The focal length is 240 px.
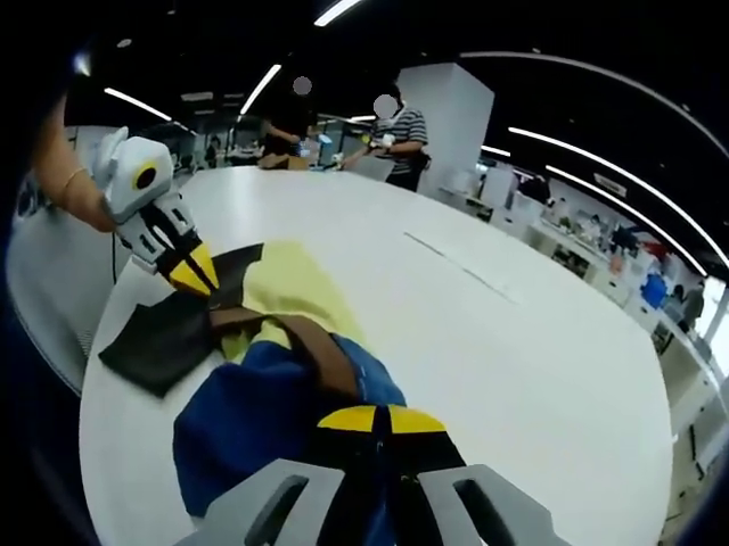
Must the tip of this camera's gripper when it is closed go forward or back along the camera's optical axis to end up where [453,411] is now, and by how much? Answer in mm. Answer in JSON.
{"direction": "forward", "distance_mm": 39}

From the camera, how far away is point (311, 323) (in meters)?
0.138

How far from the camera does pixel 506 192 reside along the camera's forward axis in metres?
2.022

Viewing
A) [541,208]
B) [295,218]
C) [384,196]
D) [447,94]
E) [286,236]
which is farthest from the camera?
[447,94]

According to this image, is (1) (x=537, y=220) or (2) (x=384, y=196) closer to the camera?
(2) (x=384, y=196)

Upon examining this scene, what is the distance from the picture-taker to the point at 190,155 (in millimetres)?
3243

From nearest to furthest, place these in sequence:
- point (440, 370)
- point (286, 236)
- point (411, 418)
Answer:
point (411, 418)
point (440, 370)
point (286, 236)

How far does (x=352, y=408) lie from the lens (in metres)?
0.097

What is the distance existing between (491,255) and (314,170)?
4.034 ft

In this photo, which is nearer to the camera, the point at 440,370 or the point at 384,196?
the point at 440,370

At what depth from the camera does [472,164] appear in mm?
3017

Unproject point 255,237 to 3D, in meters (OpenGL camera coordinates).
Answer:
(-0.207, 0.097, -0.372)

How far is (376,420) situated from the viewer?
0.301 ft

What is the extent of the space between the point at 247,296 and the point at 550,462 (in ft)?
0.928

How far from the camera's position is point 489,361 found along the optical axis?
221 mm

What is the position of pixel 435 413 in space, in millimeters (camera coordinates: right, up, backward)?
(45, -92, -164)

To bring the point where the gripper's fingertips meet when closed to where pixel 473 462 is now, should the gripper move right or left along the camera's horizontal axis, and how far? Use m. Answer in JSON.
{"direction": "right", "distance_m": 0.057}

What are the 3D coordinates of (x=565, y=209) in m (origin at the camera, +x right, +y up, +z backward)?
(3.818, 1.688, -3.557)

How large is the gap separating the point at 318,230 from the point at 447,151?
304.2 cm

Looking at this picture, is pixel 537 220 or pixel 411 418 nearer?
pixel 411 418

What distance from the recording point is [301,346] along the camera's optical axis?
12.2 cm

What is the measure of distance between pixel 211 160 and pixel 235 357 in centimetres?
542.2

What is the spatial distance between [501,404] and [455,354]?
69mm

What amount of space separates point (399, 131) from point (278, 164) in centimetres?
89.5

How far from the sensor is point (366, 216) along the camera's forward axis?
0.574m

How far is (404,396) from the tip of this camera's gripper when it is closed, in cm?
5.4

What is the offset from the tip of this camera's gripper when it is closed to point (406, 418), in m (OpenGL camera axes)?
(0.001, 0.003, 0.037)
